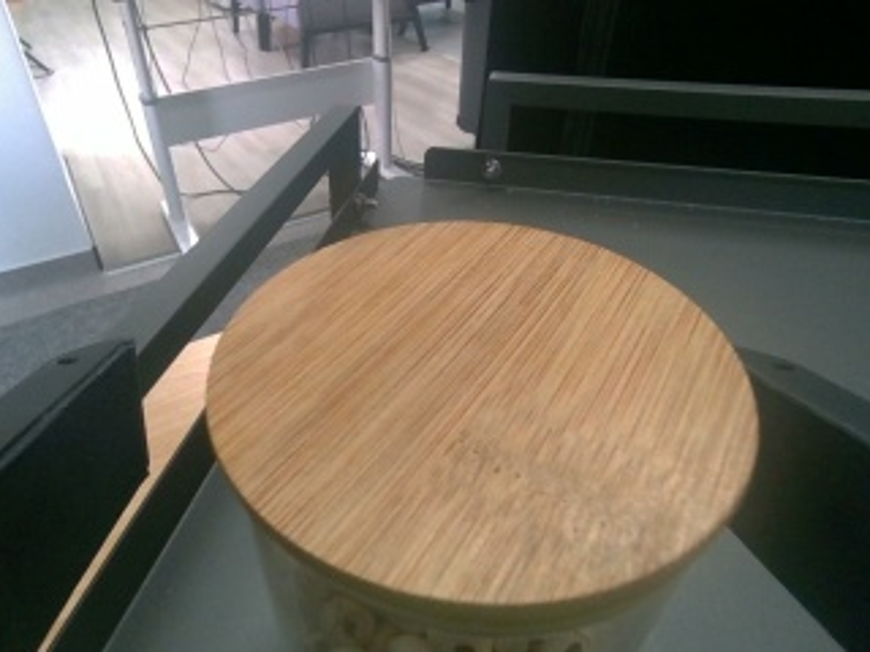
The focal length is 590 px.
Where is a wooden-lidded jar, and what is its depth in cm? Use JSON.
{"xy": [482, 417], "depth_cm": 6.5}
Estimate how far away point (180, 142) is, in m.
1.791
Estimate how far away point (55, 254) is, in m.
1.669
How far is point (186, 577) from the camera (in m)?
0.138
